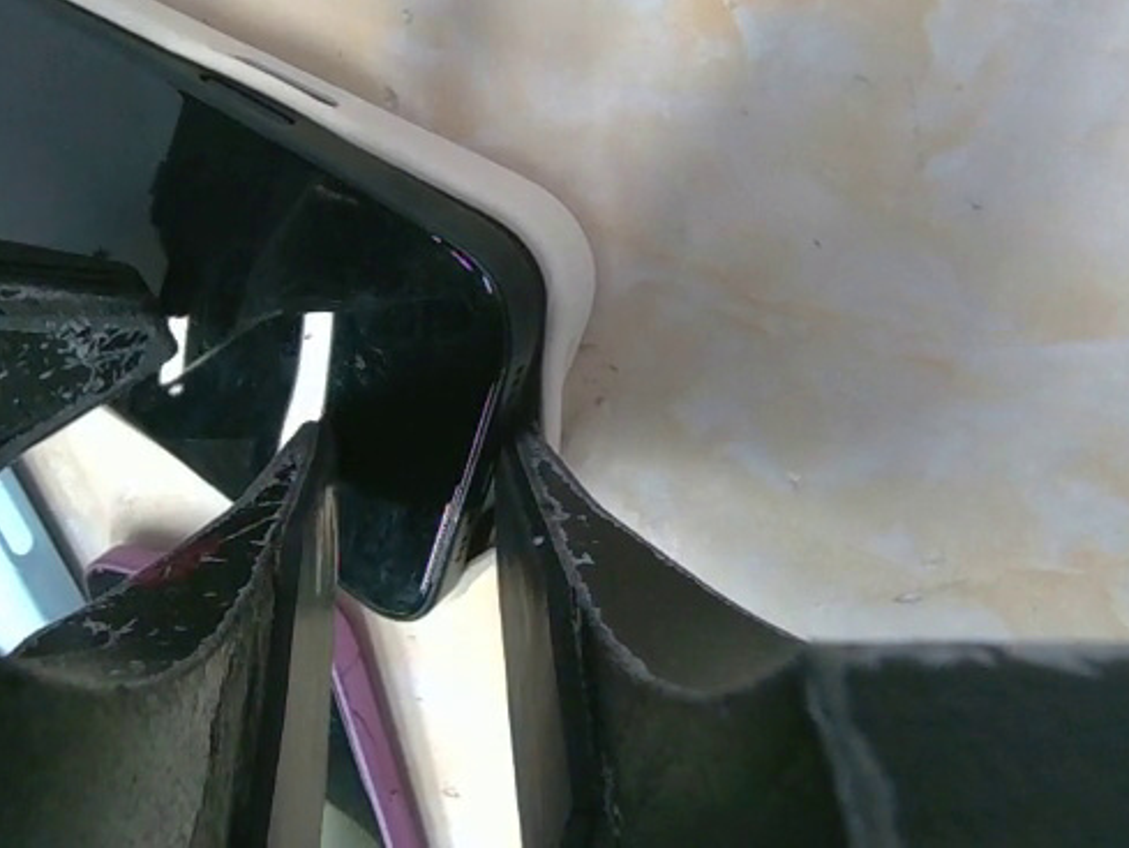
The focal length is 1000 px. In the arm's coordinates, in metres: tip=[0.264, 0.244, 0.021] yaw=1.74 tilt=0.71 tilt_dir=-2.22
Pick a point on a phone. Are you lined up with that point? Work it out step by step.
Phone: pixel (368, 269)
Going straight down, the gripper lands at: (426, 437)
Gap right in the image ≈ -0.004 m
Gap up in the image ≈ 0.029 m
Image right, in the arm's axes = (cos(yaw), sin(yaw)) = (cos(1.74), sin(1.74)) = (-0.168, 0.986)
Image up, in the arm's axes = (-sin(yaw), cos(yaw)) = (-0.986, -0.168)
Move = gap right · image right + gap up · image up = -0.004 · (-0.168, 0.986) + 0.029 · (-0.986, -0.168) = (-0.028, -0.009) m
New position = tip + move = (0.264, 0.244) + (-0.028, -0.009) = (0.236, 0.235) m
Distance to move = √((-0.028)² + (-0.009)²) = 0.029 m
Lined up (within 0.02 m)? 0.029 ≥ 0.02, so no
